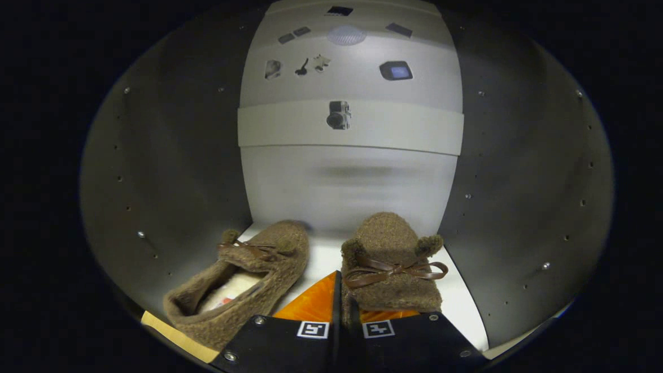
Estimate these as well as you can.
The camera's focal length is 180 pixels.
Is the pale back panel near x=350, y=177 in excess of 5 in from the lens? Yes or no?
yes
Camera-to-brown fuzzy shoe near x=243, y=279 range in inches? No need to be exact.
6 in
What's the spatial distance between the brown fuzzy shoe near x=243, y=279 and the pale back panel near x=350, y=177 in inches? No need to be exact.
8 in
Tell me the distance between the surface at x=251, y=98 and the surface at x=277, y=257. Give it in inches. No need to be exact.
10 in
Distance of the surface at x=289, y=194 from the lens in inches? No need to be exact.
12 in
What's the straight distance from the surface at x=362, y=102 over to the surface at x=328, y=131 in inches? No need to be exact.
3 in
